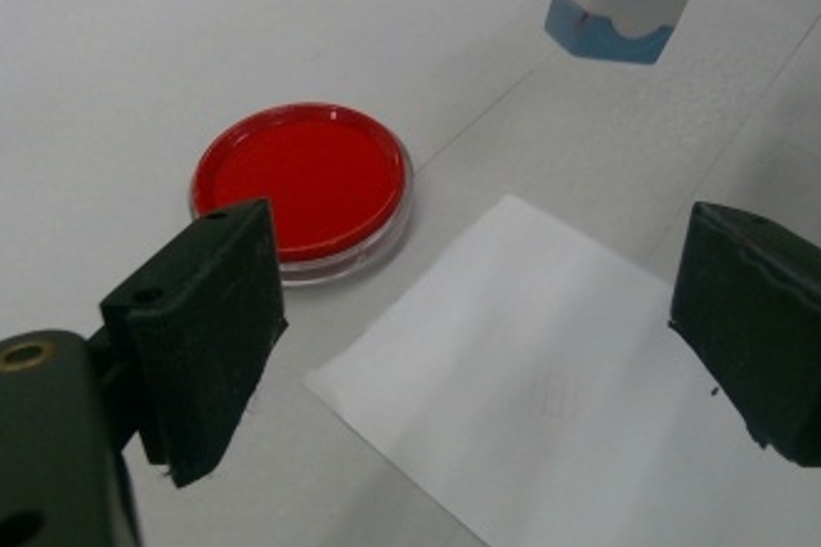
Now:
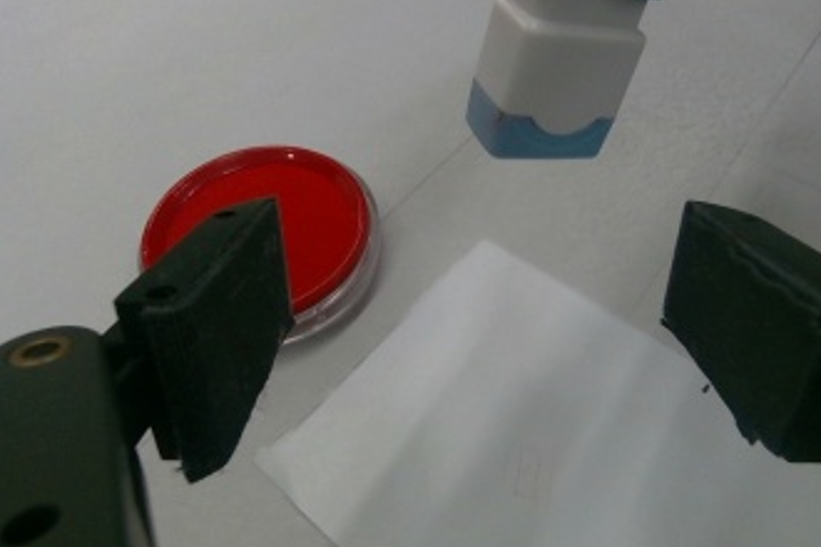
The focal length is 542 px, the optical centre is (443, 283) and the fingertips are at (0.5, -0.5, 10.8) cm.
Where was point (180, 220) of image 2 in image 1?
[227, 165]
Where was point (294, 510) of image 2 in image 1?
[343, 425]
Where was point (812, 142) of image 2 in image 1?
[809, 117]
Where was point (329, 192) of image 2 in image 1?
[367, 147]
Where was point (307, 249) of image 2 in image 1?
[345, 197]
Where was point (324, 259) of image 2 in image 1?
[363, 207]
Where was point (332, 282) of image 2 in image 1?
[373, 223]
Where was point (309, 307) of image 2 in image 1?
[350, 246]
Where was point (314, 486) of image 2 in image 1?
[360, 404]
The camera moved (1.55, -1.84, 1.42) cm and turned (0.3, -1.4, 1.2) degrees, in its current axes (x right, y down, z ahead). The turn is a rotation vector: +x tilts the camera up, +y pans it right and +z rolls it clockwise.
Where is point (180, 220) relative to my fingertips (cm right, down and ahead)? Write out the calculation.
Match in image 1: (227, 165)
Lens distortion: small
Corrected for the turn = (227, 165) rotated by (-0.3, 1.4, -1.2) degrees = (240, 173)
Disparity in x = 240 - 180 = 60 px
Pixels from centre = 240 - 443 = -203 px
Depth = (focal length × move right - pixels from centre × move ahead) / disparity = (542 × 1.55 - (-203) × 1.42) / 60 = (840.1 - (-288.26)) / 60 = 1128.36 / 60 = 18.8 cm
Right of the camera = (x - centre x) × depth / focal length = (180 - 443) × 18.8 / 542 = -9.1 cm
Down from the camera = (y - centre y) × depth / focal length = (220 - 283) × 18.8 / 542 = -2.2 cm
From the fingertips = (right, down, depth) - fingertips = (-9.1, -2.2, 18.8) - (0.5, -0.5, 10.8) = (-9.6, -1.7, 8.0) cm
Would the fingertips close on that exact spot? no
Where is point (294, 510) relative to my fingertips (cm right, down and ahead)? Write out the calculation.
Match in image 1: (343, 425)
Lens distortion: small
Corrected for the turn = (343, 425) rotated by (-0.3, 1.4, -1.2) degrees = (360, 429)
Disparity in y = 429 - 510 = -81 px
Pixels from centre = 429 - 283 = 146 px
Depth = (focal length × move down - pixels from centre × move ahead) / disparity = (542 × (-1.84) - 146 × 1.42) / (-81) = (-997.28 - 207.32) / (-81) = -1204.6 / (-81) = 14.9 cm
Right of the camera = (x - centre x) × depth / focal length = (294 - 443) × 14.9 / 542 = -4.1 cm
Down from the camera = (y - centre y) × depth / focal length = (510 - 283) × 14.9 / 542 = 6.2 cm
From the fingertips = (right, down, depth) - fingertips = (-4.1, 6.2, 14.9) - (0.5, -0.5, 10.8) = (-4.6, 6.7, 4.1) cm
Would the fingertips close on that exact spot? no
